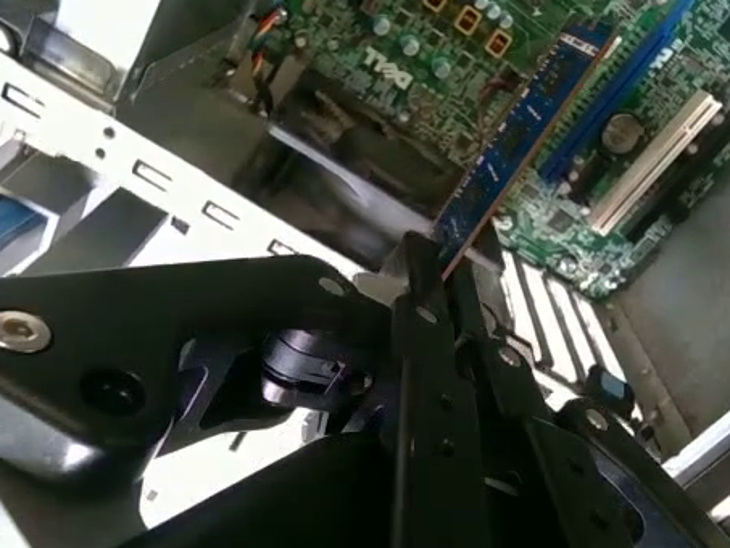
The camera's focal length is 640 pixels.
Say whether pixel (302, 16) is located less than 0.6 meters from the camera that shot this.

Yes

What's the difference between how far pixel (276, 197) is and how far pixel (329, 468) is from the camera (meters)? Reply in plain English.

That's about 0.126 meters.

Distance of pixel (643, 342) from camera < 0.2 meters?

No

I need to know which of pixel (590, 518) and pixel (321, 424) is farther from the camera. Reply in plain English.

Pixel (321, 424) lies farther out.

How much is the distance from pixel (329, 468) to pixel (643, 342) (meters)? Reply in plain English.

About 0.294 meters apart.

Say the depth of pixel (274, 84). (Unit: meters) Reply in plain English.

Around 0.278 meters.

